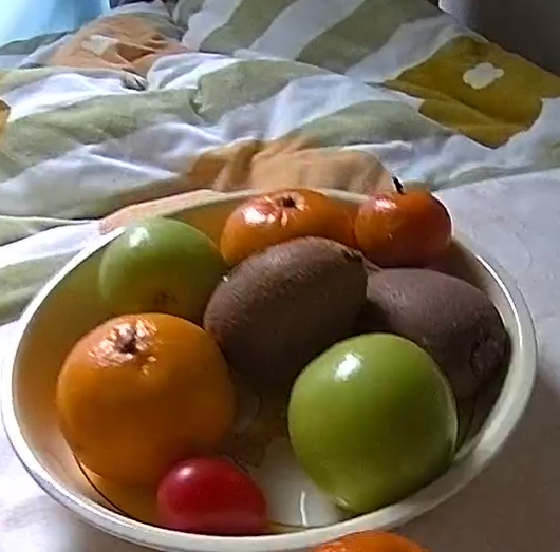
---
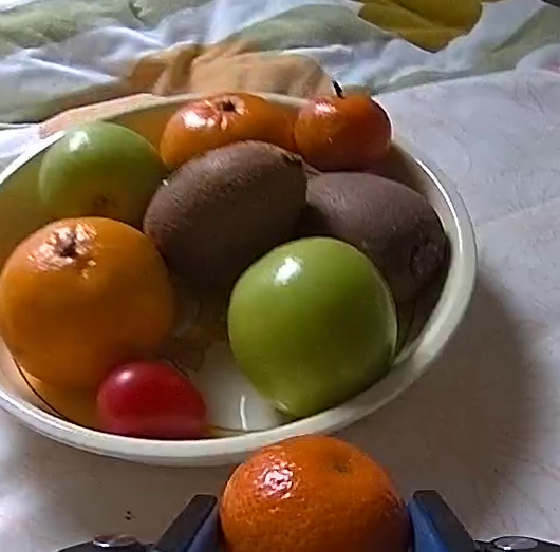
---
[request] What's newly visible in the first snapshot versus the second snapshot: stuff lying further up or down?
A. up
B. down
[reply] A. up
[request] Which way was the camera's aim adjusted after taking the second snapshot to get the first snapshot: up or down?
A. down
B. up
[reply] B. up
